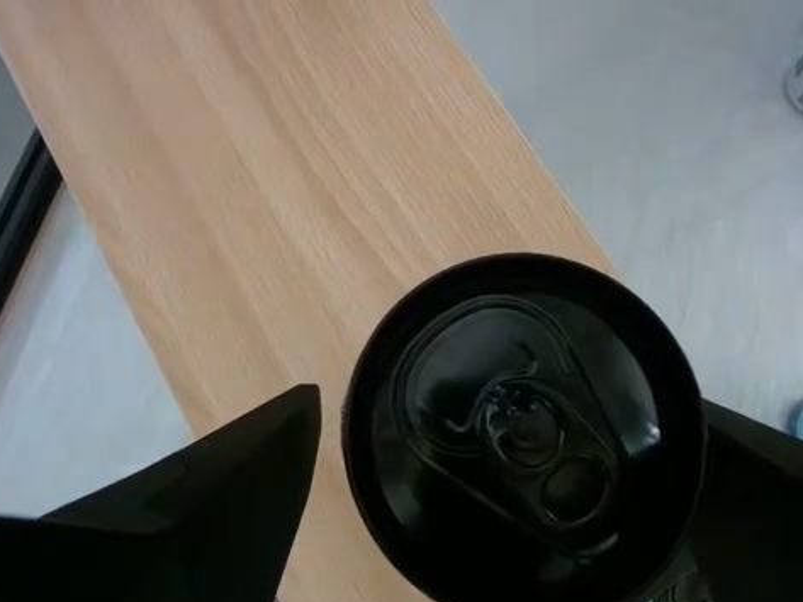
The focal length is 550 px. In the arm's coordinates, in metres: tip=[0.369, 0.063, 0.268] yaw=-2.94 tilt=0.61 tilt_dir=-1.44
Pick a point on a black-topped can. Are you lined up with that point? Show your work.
Black-topped can: pixel (525, 423)
Where the gripper would land, going straight down: (478, 407)
Error right in the picture ≈ 0.004 m
Error up in the picture ≈ -0.004 m
Picture right, in the arm's axes = (cos(yaw), sin(yaw)) = (cos(-2.94), sin(-2.94)) = (-0.980, -0.200)
Picture up, in the arm's axes = (-sin(yaw), cos(yaw)) = (0.200, -0.980)
Move = error right * picture right + error up * picture up = 0.004 * (-0.980, -0.200) + (-0.004) * (0.200, -0.980) = (-0.005, 0.003) m
New position = tip + move = (0.369, 0.063) + (-0.005, 0.003) = (0.364, 0.066) m
Distance to move = sqrt((-0.005)^2 + 0.003^2) = 0.006 m
Lined up (within 0.02 m)? 0.006 < 0.02, so yes
